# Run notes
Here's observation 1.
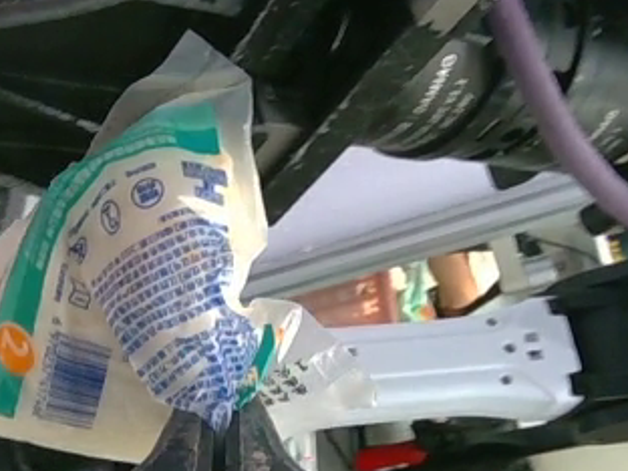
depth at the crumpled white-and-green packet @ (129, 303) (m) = 0.126
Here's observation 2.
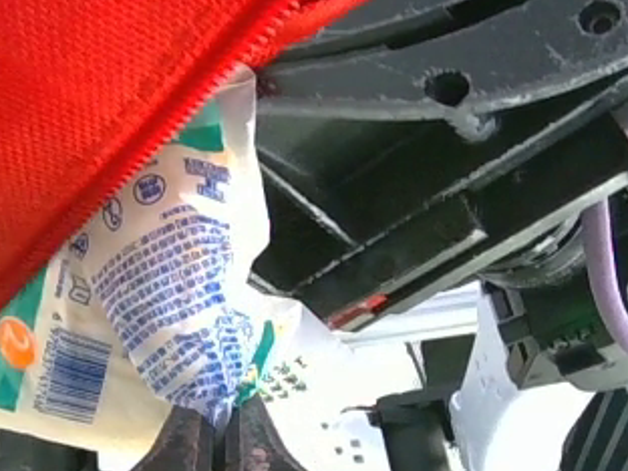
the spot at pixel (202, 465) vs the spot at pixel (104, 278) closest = spot at pixel (202, 465)
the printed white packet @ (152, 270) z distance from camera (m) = 0.127
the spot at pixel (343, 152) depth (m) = 0.179
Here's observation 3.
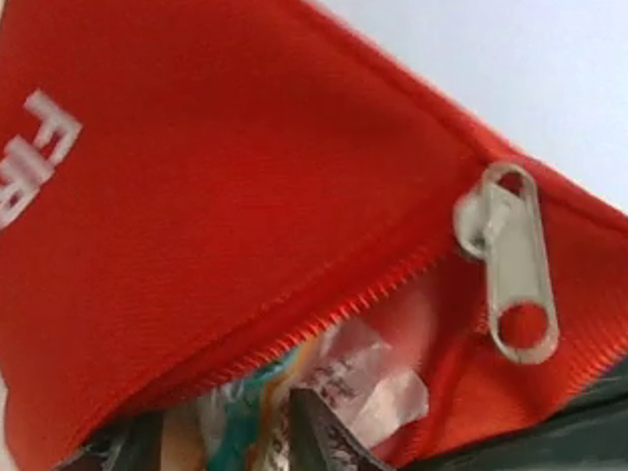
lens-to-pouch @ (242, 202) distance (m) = 0.134
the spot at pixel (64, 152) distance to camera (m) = 0.143
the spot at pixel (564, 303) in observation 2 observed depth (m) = 0.292
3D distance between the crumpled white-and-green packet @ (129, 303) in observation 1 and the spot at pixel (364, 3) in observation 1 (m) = 0.064
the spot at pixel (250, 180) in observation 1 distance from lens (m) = 0.137
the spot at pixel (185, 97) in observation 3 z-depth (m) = 0.137
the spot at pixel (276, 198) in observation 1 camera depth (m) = 0.165
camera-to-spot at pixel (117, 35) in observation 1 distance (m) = 0.147
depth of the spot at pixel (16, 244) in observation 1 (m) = 0.140
